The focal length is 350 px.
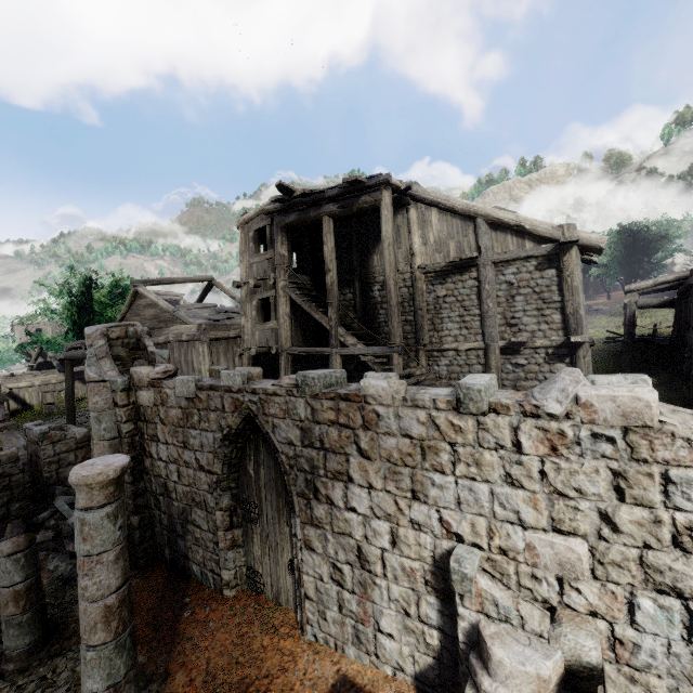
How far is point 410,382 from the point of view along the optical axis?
35.8 ft

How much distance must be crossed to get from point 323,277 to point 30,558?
39.7ft

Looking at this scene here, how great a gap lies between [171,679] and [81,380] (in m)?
34.9

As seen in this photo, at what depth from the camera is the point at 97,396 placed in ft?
25.9

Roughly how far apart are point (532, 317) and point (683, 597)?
355 inches

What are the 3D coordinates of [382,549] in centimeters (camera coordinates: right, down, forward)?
(51, 287, 489)

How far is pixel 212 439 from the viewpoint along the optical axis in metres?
6.73

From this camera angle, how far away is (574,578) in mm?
3654

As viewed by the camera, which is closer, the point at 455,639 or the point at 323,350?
the point at 455,639

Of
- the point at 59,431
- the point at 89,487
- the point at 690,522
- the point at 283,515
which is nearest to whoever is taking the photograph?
the point at 690,522

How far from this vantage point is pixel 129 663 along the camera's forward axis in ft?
13.5

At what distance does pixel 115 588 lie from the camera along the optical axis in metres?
4.03

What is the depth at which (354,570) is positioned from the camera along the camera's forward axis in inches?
203

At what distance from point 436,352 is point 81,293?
28300 mm

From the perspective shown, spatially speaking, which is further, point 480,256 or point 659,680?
point 480,256

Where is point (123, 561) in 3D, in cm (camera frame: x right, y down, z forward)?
(-267, 258, 416)

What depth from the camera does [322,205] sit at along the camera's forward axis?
12.3 m

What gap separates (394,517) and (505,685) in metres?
1.91

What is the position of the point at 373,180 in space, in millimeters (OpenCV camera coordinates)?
(846, -5303, 11055)

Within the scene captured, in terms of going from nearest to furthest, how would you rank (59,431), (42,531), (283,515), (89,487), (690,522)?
(690,522)
(89,487)
(283,515)
(42,531)
(59,431)

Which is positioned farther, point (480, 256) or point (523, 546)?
point (480, 256)

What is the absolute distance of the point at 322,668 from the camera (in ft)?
16.9

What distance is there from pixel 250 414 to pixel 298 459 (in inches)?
49.7
